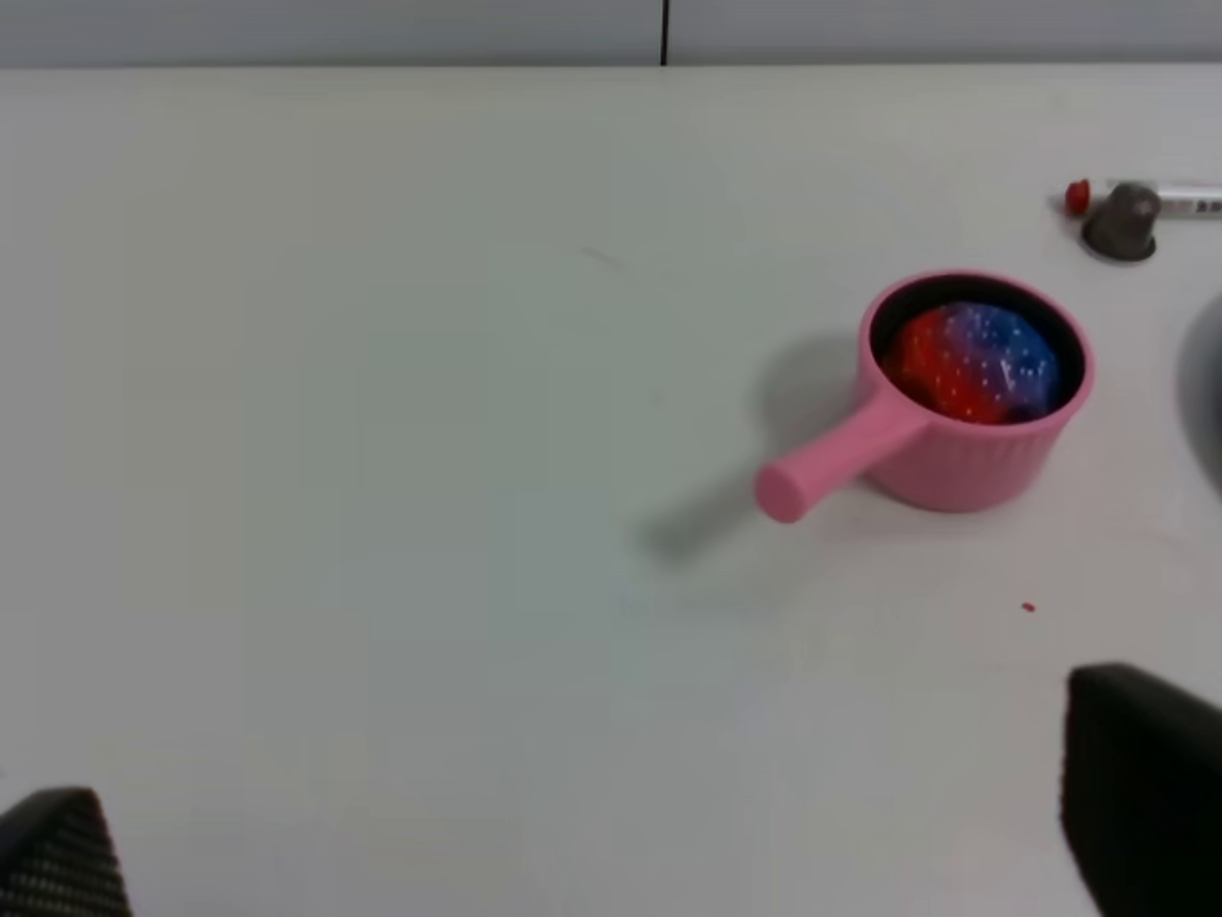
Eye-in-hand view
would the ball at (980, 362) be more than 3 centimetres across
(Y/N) Y
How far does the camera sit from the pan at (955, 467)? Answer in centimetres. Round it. 44 centimetres
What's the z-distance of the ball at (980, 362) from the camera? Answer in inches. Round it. 17 inches
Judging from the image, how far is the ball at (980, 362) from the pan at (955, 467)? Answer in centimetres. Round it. 4 centimetres
